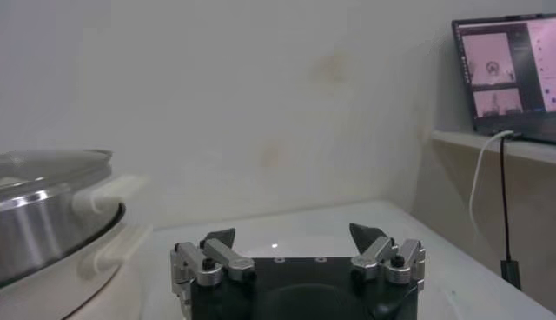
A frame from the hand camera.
depth reading for the point at (321, 79) - 64.3 centimeters
real distance the point at (321, 79) to the point at (41, 193) - 54.4 centimeters
distance camera to the point at (57, 31) - 54.6 centimeters
more distant: the laptop screen seen at (508, 75) or the point at (93, 216) - the laptop screen seen at (508, 75)
measured depth of the point at (28, 95) - 55.9 centimeters
the point at (401, 236) camera range - 53.2 centimeters
distance camera to the point at (62, 198) - 25.3 centimeters
Euclidean the point at (28, 95)–the laptop screen seen at (508, 75) - 102.6 centimeters
